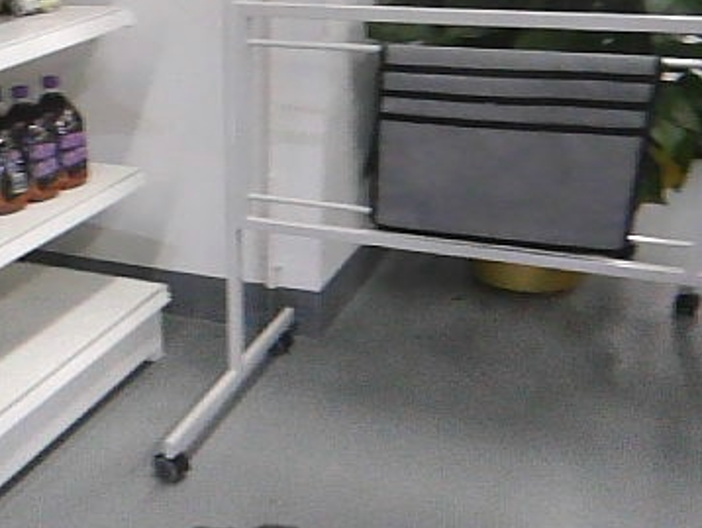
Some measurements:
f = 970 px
* **the grey fabric organiser located at (506,146) width (cm):** 39
* **the grey fabric organiser located at (506,146) camera distance (cm):** 148
